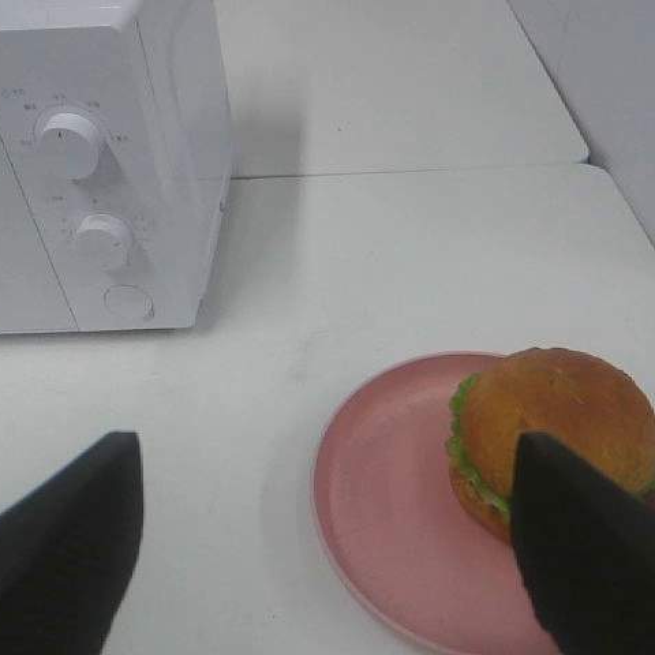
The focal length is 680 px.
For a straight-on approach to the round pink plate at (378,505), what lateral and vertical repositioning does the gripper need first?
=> right 1.4 inches and down 7.8 inches
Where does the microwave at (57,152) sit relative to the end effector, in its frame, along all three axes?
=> left 6.3 inches, up 0.3 inches and forward 12.9 inches
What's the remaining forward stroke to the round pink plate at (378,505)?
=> 9.9 inches
